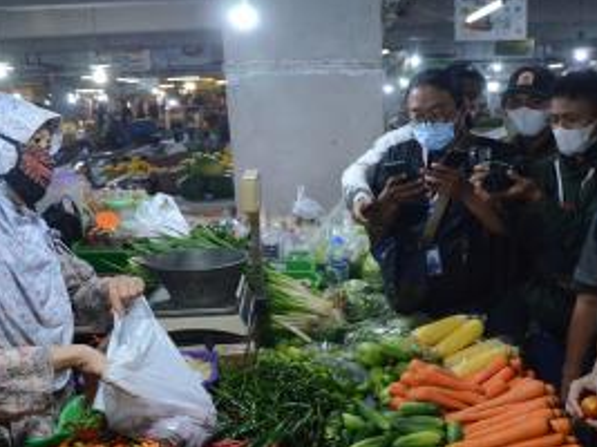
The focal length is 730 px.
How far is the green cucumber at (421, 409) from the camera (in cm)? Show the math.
Edges: (396, 409), (439, 409)
True size ≈ 20.1 cm
Apparent size = 439 − 396 = 43 px
Depth = focal length × true size ÷ apparent size = 730 × 20.1 ÷ 43 = 341.2 cm
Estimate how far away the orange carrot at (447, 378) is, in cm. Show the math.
Edges: (416, 372), (478, 388)
True size ≈ 32.5 cm
Apparent size = √((478 − 416)² + (388 − 372)²) = 64 px
Depth = focal length × true size ÷ apparent size = 730 × 32.5 ÷ 64 = 370.7 cm
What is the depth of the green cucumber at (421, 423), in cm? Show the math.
Edges: (392, 425), (444, 423)
True size ≈ 23.0 cm
Apparent size = √((444 − 392)² + (425 − 423)²) = 52 px
Depth = focal length × true size ÷ apparent size = 730 × 23.0 ÷ 52 = 322.9 cm
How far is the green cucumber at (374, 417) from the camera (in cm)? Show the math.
Edges: (358, 403), (391, 428)
True size ≈ 18.5 cm
Apparent size = √((391 − 358)² + (428 − 403)²) = 41 px
Depth = focal length × true size ÷ apparent size = 730 × 18.5 ÷ 41 = 329.4 cm
